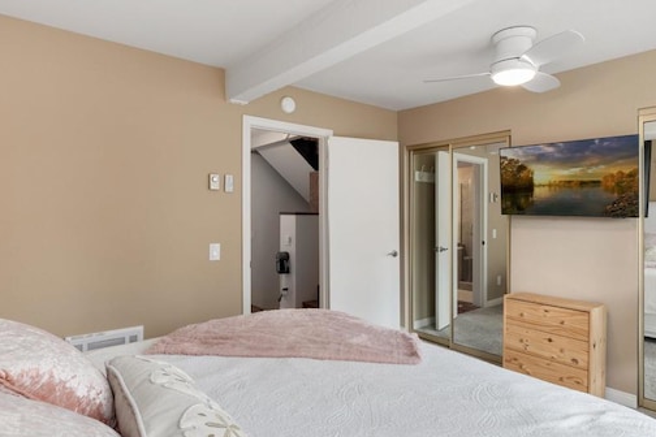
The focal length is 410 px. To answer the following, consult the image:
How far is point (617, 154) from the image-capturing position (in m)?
2.66

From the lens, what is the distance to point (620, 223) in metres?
2.73

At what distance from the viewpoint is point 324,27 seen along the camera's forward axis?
86.1 inches

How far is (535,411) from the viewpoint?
50.2 inches

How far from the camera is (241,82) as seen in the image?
2.98 meters

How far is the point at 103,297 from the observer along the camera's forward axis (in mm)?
2710

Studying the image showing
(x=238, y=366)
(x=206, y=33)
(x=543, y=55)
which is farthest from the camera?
(x=206, y=33)

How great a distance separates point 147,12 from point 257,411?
2.15 meters

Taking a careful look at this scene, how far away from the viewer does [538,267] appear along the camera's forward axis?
3187mm

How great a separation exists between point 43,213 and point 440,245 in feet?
10.9

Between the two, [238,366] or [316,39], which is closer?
[238,366]

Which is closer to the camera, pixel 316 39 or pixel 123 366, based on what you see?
pixel 123 366

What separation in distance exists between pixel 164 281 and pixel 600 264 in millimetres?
3111

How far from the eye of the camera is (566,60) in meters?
2.78

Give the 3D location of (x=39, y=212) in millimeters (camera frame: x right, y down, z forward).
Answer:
(-1674, -35, 2499)

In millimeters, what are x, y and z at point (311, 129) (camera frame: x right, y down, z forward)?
(-137, -804, 3687)

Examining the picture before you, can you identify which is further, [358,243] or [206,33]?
[358,243]

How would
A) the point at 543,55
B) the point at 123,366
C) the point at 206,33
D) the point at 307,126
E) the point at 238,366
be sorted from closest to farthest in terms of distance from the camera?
the point at 123,366, the point at 238,366, the point at 543,55, the point at 206,33, the point at 307,126

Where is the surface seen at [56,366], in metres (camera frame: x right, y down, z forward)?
(-0.64, 0.35, 1.02)

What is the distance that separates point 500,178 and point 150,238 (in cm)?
275

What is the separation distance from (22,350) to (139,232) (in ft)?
6.23

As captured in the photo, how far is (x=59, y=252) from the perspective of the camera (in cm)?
256

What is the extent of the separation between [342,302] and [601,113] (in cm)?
256
